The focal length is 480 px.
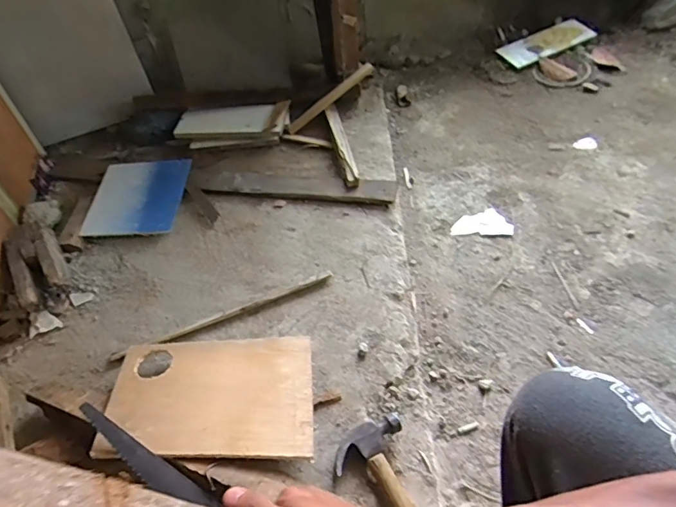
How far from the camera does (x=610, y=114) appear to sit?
1290mm

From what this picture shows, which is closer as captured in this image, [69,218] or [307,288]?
[307,288]

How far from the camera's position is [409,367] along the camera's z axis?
2.782 feet

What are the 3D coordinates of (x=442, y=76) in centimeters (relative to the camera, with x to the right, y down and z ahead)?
(30.6, -52.7, 146.1)

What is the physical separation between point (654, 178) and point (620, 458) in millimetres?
977

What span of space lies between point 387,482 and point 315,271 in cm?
42.0

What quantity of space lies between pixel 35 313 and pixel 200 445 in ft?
1.659

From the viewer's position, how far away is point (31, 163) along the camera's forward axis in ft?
3.893

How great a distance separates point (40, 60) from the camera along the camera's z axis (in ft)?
3.872

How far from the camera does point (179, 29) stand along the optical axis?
1271mm

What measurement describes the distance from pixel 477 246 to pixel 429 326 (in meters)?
0.230

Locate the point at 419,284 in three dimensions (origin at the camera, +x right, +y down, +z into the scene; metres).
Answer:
(0.160, 0.062, 0.983)

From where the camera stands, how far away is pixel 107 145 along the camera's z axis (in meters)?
1.303

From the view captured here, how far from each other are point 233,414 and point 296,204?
523 millimetres

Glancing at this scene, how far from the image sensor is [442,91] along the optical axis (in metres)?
1.415

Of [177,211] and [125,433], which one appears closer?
[125,433]

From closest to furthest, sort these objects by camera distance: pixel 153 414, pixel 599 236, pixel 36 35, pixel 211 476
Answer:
pixel 211 476, pixel 153 414, pixel 599 236, pixel 36 35

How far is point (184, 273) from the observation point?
995 millimetres

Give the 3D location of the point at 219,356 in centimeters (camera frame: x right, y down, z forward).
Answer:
(-21.0, 18.0, 82.7)

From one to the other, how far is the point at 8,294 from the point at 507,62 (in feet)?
4.714

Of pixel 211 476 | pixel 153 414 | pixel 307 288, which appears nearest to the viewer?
pixel 211 476

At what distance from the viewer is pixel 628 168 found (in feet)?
3.793

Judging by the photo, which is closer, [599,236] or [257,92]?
[599,236]
